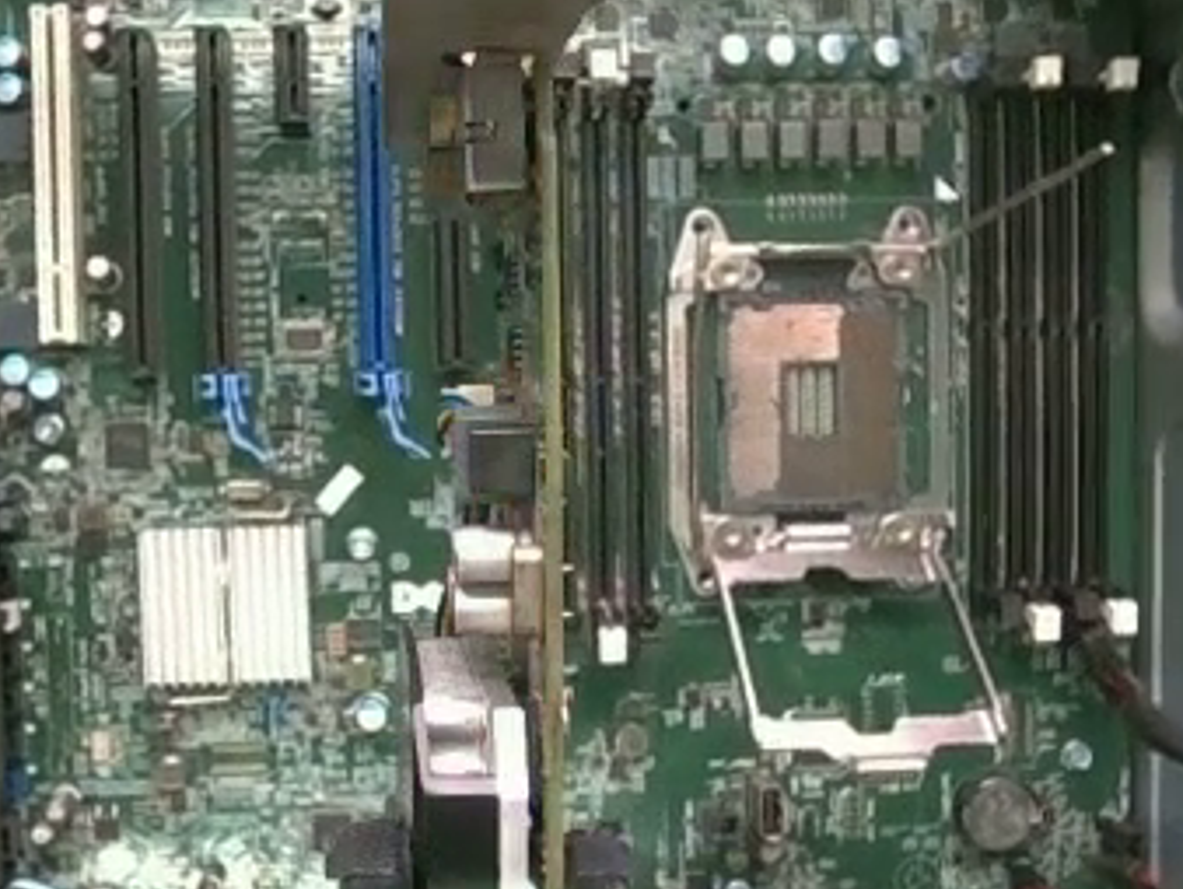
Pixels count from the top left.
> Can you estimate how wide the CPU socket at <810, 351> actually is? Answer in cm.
7.7 centimeters
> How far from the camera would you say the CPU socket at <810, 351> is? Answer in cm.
36.9 centimeters
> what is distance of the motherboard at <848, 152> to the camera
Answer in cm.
36.8 centimeters
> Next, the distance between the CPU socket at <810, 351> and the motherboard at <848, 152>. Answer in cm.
5.4 centimeters
